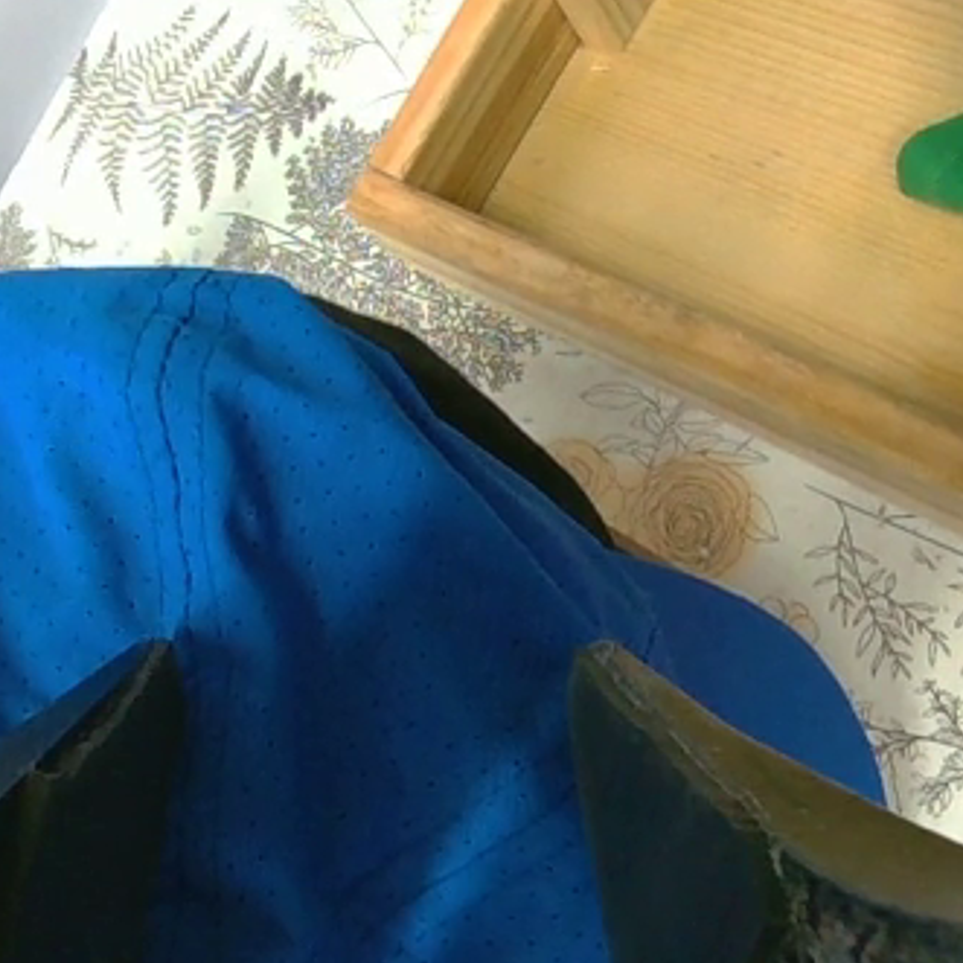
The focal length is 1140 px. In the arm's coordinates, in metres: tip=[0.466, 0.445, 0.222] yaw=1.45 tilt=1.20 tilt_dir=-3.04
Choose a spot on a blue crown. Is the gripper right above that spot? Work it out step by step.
Blue crown: at (312, 574)
Going straight down, the gripper lands at: (374, 670)
Gap right in the picture ≈ -0.004 m
Gap up in the picture ≈ 0.012 m
Picture right, in the arm's axes = (cos(yaw), sin(yaw)) = (cos(1.45), sin(1.45)) = (0.121, 0.993)
Picture up, in the arm's axes = (-sin(yaw), cos(yaw)) = (-0.993, 0.121)
Move = gap right * picture right + gap up * picture up = -0.004 * (0.121, 0.993) + 0.012 * (-0.993, 0.121) = (-0.012, -0.003) m
Goal = tip + move = (0.466, 0.445) + (-0.012, -0.003) = (0.454, 0.442) m
Length of the move = sqrt((-0.012)^2 + (-0.003)^2) = 0.012 m
Lined up (within 0.02 m)? 0.012 < 0.02, so yes
